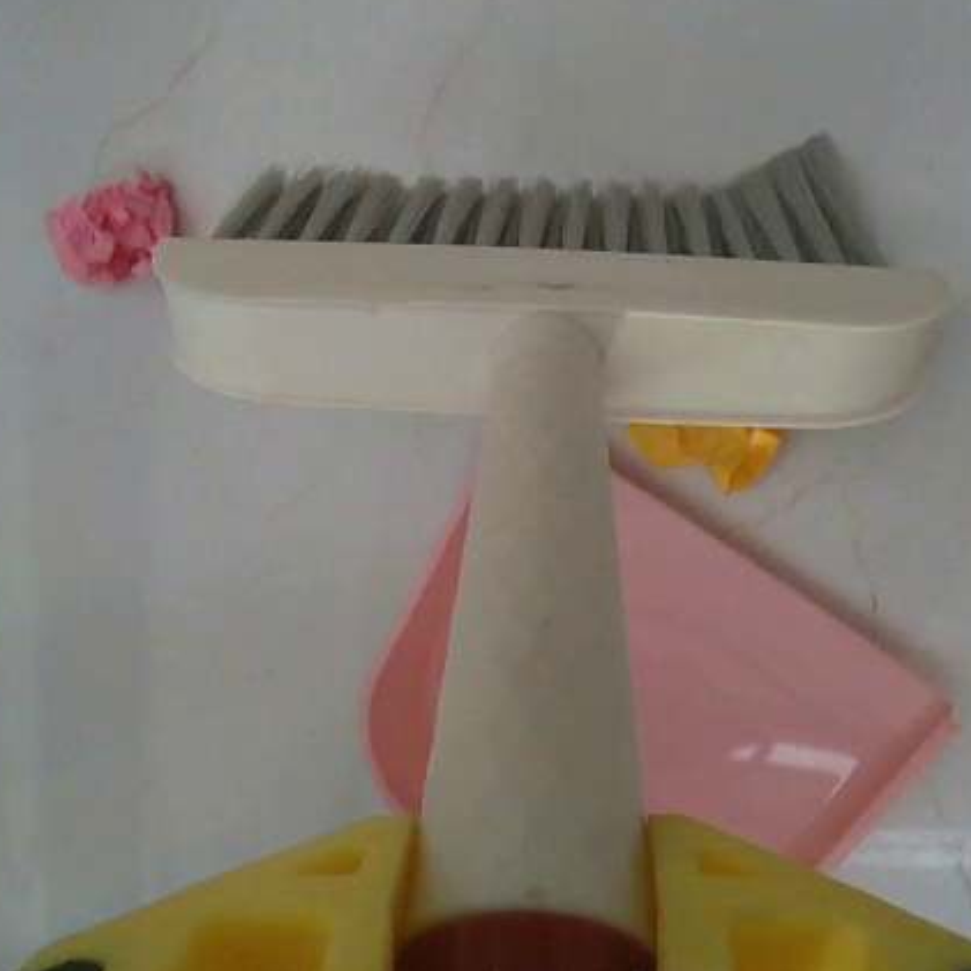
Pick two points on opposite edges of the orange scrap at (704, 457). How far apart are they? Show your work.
Physical size ≈ 3.6 cm
Opposite edges: (643, 455), (772, 461)
Apparent size = √((772 - 643)² + (461 - 455)²) = 129 px
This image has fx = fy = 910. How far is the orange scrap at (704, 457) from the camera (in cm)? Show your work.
Distance from the camera = focal length · physical size / apparent size = 910 · 3.6 / 129 = 25.4 cm
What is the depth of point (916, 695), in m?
0.234
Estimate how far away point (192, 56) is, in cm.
32.8
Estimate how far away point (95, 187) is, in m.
0.362
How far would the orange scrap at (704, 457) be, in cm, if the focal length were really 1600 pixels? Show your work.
Distance from the camera = focal length · physical size / apparent size = 1600 · 3.6 / 129 = 44.7 cm
